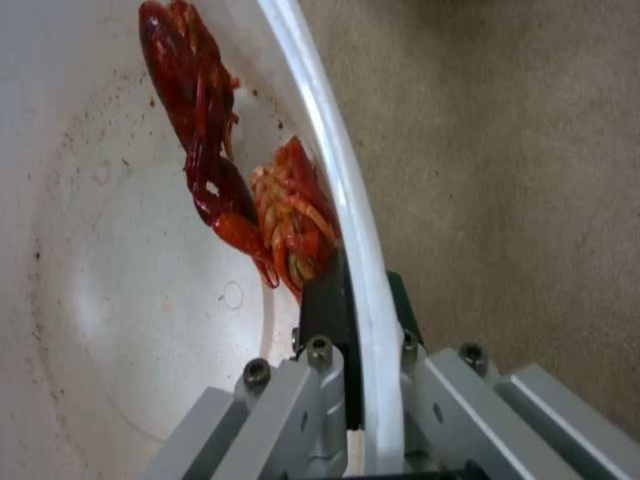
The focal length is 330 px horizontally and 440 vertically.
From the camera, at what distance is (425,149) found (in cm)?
65.5

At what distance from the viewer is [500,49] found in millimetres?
583

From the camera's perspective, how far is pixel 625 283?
0.564 meters

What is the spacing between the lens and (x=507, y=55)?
0.581 metres

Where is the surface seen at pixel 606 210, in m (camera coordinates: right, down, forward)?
(0.507, -0.039, 0.564)

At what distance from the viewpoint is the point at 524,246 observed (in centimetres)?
62.1

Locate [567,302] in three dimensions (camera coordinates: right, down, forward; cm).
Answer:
(47.1, 8.8, 60.6)

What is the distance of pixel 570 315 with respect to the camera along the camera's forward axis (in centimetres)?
60.7

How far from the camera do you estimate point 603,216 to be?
22.34 inches

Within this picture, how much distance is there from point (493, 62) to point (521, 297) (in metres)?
0.342

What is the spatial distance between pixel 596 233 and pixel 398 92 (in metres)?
0.408

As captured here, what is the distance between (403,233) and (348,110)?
0.756 ft

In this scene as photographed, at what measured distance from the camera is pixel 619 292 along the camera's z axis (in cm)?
56.9

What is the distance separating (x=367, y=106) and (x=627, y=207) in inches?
18.89

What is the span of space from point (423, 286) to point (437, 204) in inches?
5.37

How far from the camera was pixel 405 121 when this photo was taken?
2.162ft

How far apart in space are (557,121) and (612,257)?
20.5 centimetres

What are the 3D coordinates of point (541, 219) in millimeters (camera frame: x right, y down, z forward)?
(419, -29, 604)
